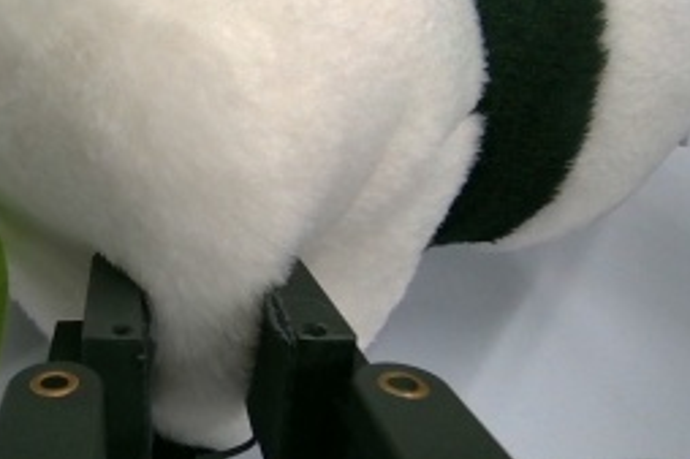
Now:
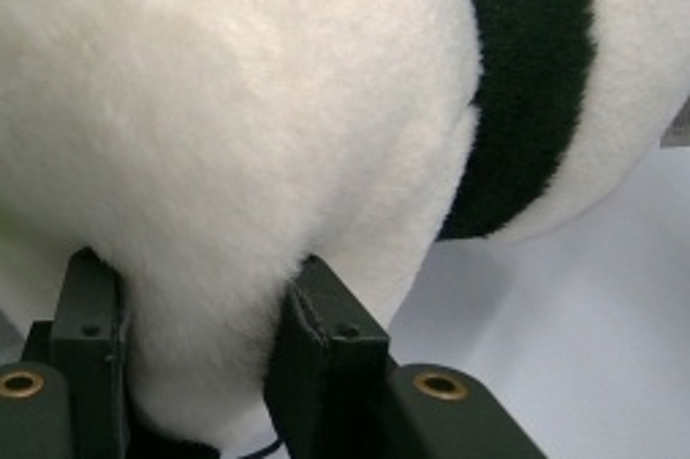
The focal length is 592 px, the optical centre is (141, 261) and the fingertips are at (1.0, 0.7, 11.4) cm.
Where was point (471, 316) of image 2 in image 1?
[488, 321]
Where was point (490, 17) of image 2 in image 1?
[495, 25]
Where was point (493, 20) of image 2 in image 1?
[498, 27]
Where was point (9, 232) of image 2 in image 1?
[31, 233]
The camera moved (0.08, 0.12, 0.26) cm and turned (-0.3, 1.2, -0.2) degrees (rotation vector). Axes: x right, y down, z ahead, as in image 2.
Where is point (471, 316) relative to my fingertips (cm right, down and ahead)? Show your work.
Match in image 1: (488, 321)
Lens distortion: small
Without the rotation = (488, 321) rotated by (0.3, -1.2, 0.2) degrees = (471, 318)
Parallax in y = 318 − 316 = 2 px, too small to triangulate
Depth ≈ 22.4 cm
Right of the camera = (x − centre x) × depth / focal length = (471 − 141) × 22.4 / 592 = 12.5 cm
Down from the camera = (y − centre y) × depth / focal length = (316 − 261) × 22.4 / 592 = 2.1 cm
Offset = (right, down, depth) − fingertips = (12.5, 2.1, 22.4) − (1.0, 0.7, 11.4) = (11.5, 1.4, 11.0) cm
Is that point where the fingertips would close? no
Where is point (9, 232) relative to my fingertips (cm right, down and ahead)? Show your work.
Match in image 1: (31, 233)
Lens distortion: small
Without the rotation = (31, 233) rotated by (0.3, -1.2, 0.2) degrees = (18, 229)
Parallax in x = 18 − 9 = 9 px, too small to triangulate
Depth ≈ 10.3 cm
Right of the camera = (x − centre x) × depth / focal length = (9 − 141) × 10.3 / 592 = -2.3 cm
Down from the camera = (y − centre y) × depth / focal length = (232 − 261) × 10.3 / 592 = -0.5 cm
Offset = (right, down, depth) − fingertips = (-2.3, -0.5, 10.3) − (1.0, 0.7, 11.4) = (-3.3, -1.2, -1.1) cm
Is that point where the fingertips would close? maybe
